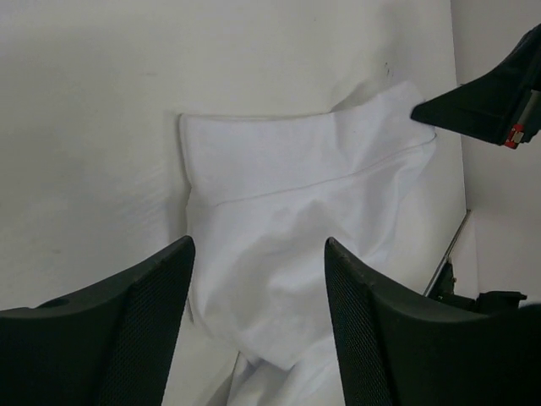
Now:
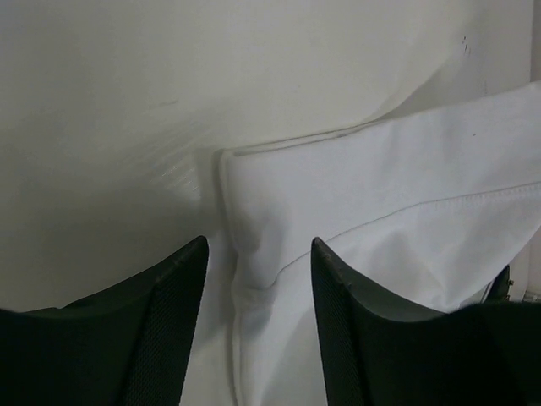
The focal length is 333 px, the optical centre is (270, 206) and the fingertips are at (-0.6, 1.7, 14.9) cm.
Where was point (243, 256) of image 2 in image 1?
[195, 188]
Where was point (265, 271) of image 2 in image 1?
[210, 196]
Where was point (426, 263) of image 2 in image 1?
[340, 224]
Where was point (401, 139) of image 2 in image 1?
[313, 132]
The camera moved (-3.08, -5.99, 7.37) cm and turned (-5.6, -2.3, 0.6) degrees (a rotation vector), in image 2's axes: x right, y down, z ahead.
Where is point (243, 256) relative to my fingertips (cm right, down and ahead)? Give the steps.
Same point in image 1: (195, 188)
Lens distortion: small
With the camera's turn undone = (195, 188) rotated by (5.6, 2.3, -0.6) degrees = (208, 156)
Disparity in y = 156 - 256 = -100 px
Pixels from centre = 156 - 206 = -50 px
Depth = (focal length · move down - pixels from centre · move ahead) / disparity = (333 · (-5.99) - (-50) · 7.37) / (-100) = (-1994.67 - (-368.5)) / (-100) = -1626.17 / (-100) = 16.3 cm
Right of the camera = (x - centre x) · depth / focal length = (243 - 270) · 16.3 / 333 = -1.3 cm
Down from the camera = (y - centre y) · depth / focal length = (256 - 206) · 16.3 / 333 = 2.4 cm
Offset = (right, down, depth) - fingertips = (-1.3, 2.4, 16.3) - (-0.6, 1.7, 14.9) = (-0.7, 0.7, 1.4) cm
Between the fingers? maybe
